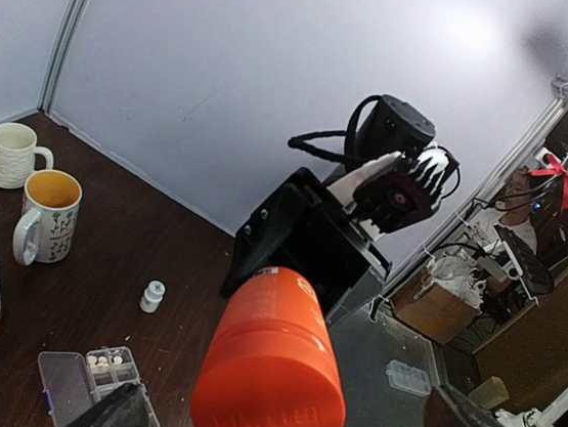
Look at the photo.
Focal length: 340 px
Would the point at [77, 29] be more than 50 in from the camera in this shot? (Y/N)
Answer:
N
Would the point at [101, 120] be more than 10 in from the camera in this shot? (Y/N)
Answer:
Y
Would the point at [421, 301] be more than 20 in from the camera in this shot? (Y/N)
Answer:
Y
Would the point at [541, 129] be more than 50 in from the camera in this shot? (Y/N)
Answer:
N
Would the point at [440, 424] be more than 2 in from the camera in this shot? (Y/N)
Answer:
Y
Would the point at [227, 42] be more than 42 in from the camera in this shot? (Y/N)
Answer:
N
